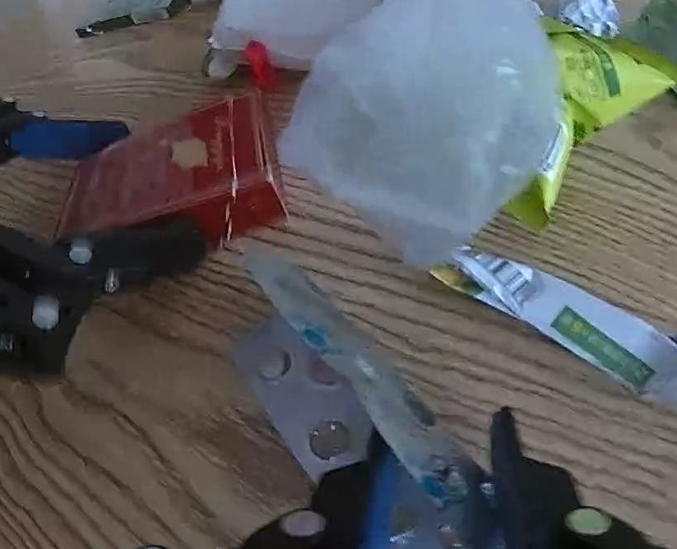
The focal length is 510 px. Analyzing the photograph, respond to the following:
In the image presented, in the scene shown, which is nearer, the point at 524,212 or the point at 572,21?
the point at 524,212

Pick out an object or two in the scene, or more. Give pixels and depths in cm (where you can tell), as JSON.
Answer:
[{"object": "box", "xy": [172, 180], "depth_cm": 16.9}, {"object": "yellow-green snack wrapper", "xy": [600, 89], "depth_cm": 13.5}, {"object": "crumpled clear plastic bag", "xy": [427, 114]}, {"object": "silver blister pack", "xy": [312, 394], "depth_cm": 14.3}]

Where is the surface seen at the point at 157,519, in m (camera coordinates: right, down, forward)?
(-0.058, 0.071, 0.134)

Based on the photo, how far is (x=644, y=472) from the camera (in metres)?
0.109

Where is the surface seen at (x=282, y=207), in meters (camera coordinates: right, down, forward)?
(-0.020, -0.023, 0.175)

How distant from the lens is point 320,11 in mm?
187

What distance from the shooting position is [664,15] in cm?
17.4

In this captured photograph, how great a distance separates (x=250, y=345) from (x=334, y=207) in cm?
5.7

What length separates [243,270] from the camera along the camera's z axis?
173mm

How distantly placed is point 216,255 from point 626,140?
162mm

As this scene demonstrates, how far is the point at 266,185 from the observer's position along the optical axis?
0.531ft

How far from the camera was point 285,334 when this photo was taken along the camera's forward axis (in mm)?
155

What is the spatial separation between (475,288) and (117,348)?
0.125 m

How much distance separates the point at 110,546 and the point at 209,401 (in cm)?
6.0

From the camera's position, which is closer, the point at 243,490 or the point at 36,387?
the point at 243,490

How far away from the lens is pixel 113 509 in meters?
0.138

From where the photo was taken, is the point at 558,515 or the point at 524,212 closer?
the point at 558,515

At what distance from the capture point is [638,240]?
0.146 m
